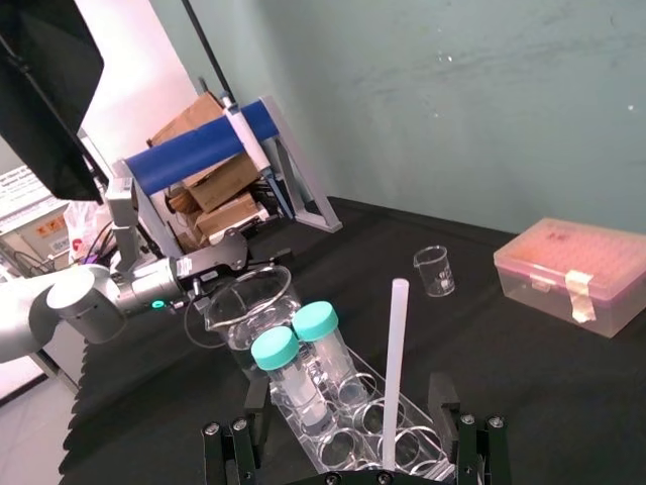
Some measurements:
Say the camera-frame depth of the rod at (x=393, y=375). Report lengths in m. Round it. About 0.19 m.
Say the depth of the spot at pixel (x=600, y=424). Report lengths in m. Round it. About 0.28 m.
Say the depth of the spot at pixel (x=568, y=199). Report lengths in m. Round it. About 0.76 m.
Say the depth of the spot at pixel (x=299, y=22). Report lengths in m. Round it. About 1.20 m.
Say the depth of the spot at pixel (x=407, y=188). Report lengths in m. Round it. About 1.19 m.
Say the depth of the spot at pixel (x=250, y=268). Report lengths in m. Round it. About 0.50 m.
